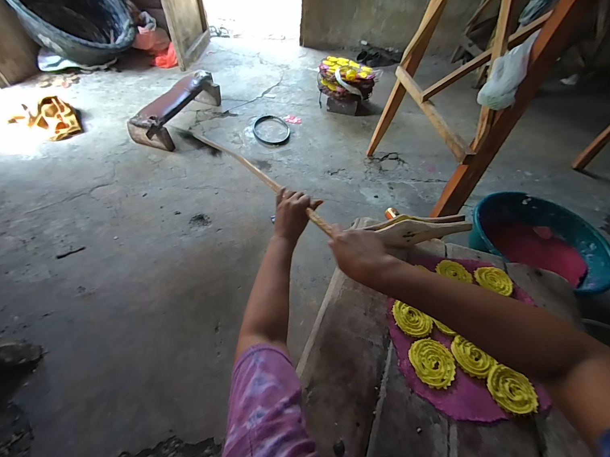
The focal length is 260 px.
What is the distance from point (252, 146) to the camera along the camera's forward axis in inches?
56.29

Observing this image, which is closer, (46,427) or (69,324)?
(46,427)

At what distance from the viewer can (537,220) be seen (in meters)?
1.041

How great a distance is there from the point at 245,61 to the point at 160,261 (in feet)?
6.727

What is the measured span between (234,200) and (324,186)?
0.433 meters

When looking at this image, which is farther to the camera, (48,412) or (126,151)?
(126,151)

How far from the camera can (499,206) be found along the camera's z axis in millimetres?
1110

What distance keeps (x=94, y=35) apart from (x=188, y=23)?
28.59 inches

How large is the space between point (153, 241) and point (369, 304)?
0.857 meters

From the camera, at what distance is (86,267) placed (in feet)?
2.963

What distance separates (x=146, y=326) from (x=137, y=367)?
0.372ft

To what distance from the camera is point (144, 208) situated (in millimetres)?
1108

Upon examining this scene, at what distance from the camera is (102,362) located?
69.7 centimetres

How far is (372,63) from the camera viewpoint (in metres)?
2.181

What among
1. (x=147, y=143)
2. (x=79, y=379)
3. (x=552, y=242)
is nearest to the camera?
(x=79, y=379)

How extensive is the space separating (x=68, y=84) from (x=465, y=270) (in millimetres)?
2577

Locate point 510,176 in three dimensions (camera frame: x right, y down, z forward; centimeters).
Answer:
(110.5, -28.0, 138.3)

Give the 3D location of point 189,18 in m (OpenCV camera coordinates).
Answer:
(-0.932, -1.693, 2.070)

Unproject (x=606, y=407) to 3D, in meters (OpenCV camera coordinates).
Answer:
(0.278, 0.165, 0.237)

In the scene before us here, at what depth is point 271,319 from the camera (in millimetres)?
410

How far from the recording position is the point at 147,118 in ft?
4.136

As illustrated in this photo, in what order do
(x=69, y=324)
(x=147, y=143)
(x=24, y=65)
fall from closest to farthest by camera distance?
(x=69, y=324), (x=147, y=143), (x=24, y=65)
